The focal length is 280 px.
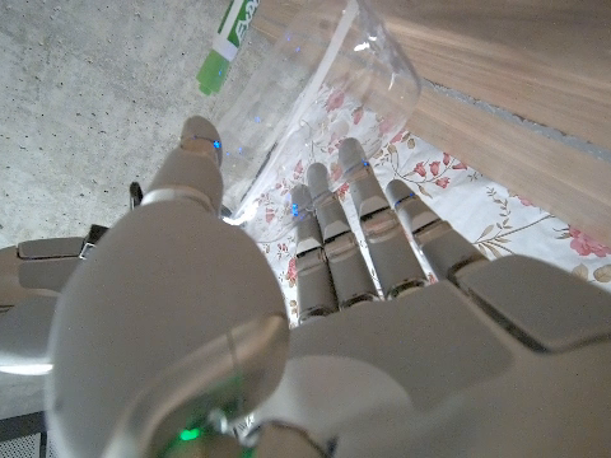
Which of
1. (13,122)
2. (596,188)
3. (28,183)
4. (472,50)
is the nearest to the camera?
(472,50)

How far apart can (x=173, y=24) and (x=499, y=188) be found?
754 millimetres

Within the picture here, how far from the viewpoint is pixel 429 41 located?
21.4cm

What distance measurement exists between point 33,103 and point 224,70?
68.1cm

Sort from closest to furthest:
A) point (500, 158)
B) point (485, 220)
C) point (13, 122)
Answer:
1. point (500, 158)
2. point (485, 220)
3. point (13, 122)

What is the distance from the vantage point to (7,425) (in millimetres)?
1024

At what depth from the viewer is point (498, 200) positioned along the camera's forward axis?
0.46 m

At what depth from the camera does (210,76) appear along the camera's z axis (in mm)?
212

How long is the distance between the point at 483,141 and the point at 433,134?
139 millimetres

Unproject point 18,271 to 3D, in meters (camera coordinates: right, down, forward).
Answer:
(-0.209, 0.029, 0.203)

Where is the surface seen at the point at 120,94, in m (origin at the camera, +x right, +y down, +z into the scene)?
(-0.447, -0.297, 0.685)

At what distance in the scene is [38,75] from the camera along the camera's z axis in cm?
59.6

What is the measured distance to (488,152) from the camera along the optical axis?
350 mm

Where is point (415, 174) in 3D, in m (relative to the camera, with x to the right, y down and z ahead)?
(0.218, -0.098, 0.565)

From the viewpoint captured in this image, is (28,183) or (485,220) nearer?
(485,220)

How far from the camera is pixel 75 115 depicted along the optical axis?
663 mm

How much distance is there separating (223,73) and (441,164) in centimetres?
44.8

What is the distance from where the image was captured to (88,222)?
80.9 cm

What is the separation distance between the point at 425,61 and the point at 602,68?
137 mm

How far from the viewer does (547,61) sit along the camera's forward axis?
0.15 meters

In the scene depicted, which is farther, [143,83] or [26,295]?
[143,83]

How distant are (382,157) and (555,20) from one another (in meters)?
0.51

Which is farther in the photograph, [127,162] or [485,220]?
[127,162]
